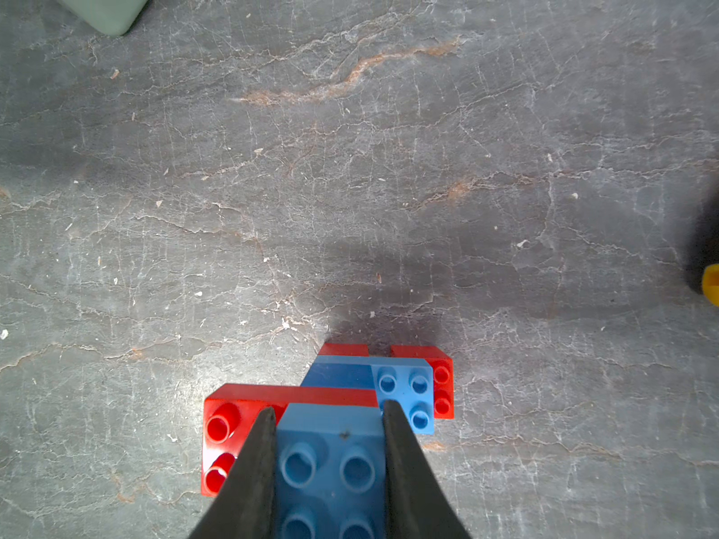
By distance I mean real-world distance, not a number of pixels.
Work out how far the spot at (115, 232) is from the spot at (151, 428).
Answer:
Measured point to point, the spot at (115, 232) and the spot at (151, 428) are 145 mm apart.
the depth at the spot at (351, 126)?
Answer:
The depth at the spot at (351, 126) is 225 mm.
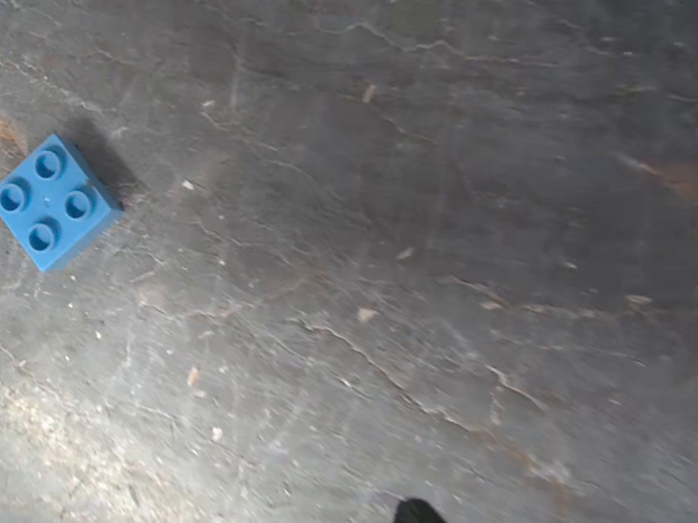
Work out how far the spot at (207, 175) is from the spot at (324, 427).
Answer:
Measured point to point, the spot at (207, 175) and the spot at (324, 427) are 96 mm apart.
the depth at the spot at (346, 379)?
Answer:
The depth at the spot at (346, 379) is 201 mm.
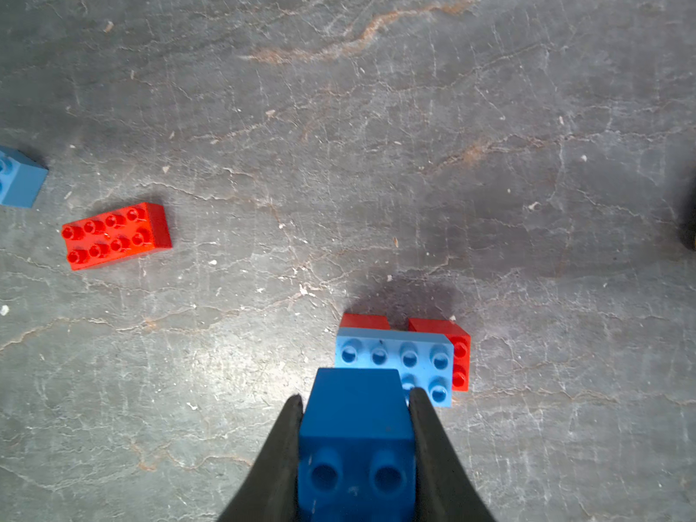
Work out how far the spot at (46, 332) is from the spot at (95, 122).
Answer:
Measured point to point, the spot at (46, 332) and the spot at (95, 122) are 159 mm apart.
the depth at the spot at (385, 421)?
Answer:
The depth at the spot at (385, 421) is 82 mm.
